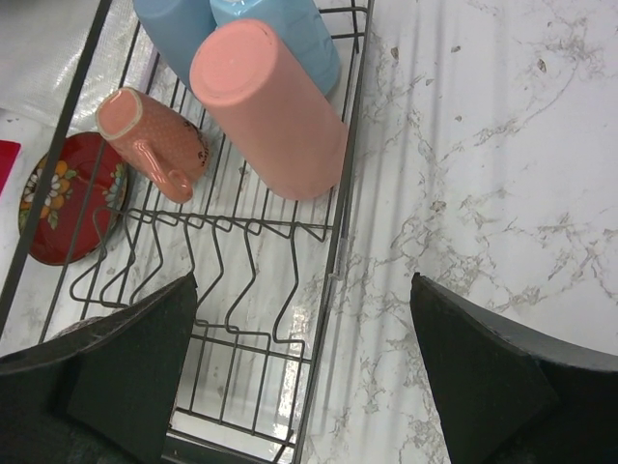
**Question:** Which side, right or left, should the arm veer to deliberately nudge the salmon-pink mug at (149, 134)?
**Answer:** left

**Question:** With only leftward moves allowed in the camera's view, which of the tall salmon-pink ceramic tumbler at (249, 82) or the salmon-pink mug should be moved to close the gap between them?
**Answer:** the tall salmon-pink ceramic tumbler

